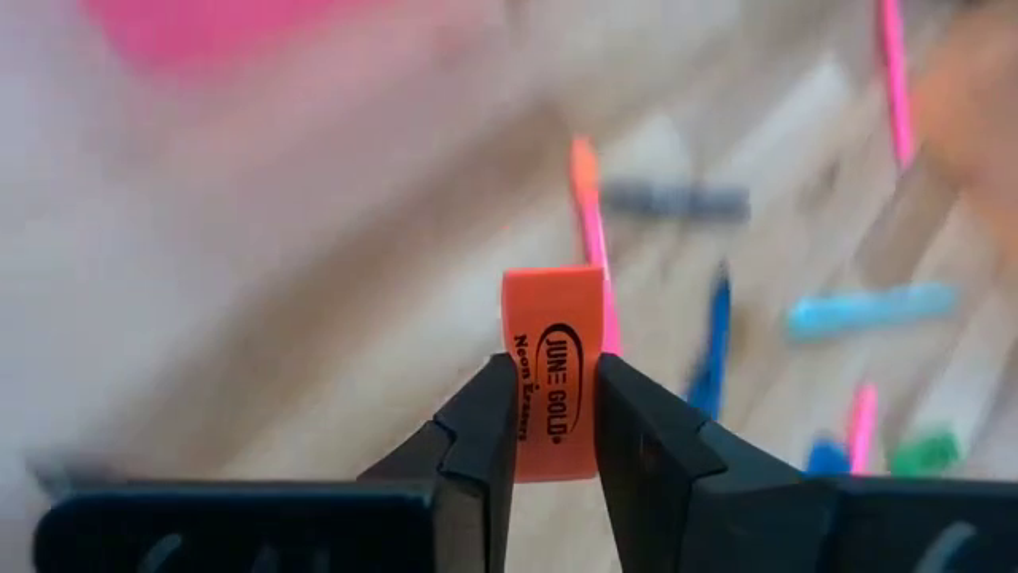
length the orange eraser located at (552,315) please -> approximately 41 mm
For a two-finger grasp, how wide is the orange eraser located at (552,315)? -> approximately 15 mm
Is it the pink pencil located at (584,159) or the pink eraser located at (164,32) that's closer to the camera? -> the pink eraser
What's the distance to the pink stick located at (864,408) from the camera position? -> approximately 275 mm
